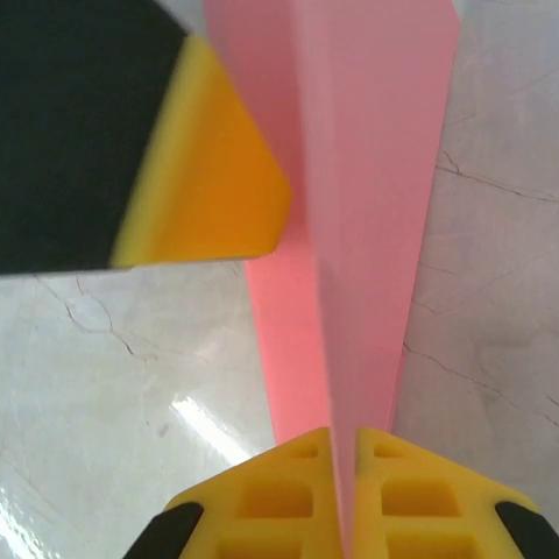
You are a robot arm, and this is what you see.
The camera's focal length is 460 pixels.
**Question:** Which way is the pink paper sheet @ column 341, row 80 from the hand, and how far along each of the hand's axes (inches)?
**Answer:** 0.1 in left, 2.6 in up and 3.3 in forward from the fingertips.

